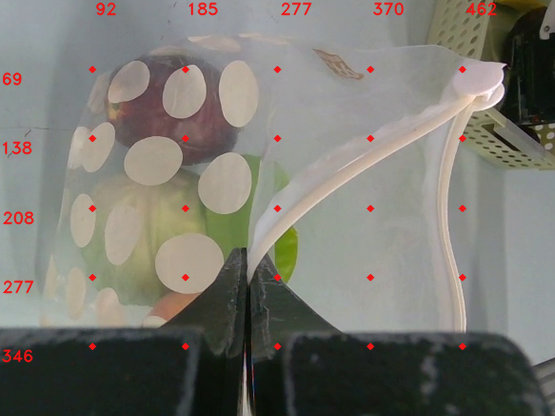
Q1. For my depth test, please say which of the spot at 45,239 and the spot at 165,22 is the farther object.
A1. The spot at 165,22 is farther.

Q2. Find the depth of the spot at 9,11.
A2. Close to 10.7 inches.

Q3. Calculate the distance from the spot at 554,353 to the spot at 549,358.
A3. Looks like 0.5 inches.

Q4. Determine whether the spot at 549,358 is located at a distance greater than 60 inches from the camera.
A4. no

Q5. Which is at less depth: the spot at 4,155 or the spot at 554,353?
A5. It looks like the spot at 4,155 is nearer.

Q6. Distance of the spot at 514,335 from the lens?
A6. 23.2 inches, roughly.

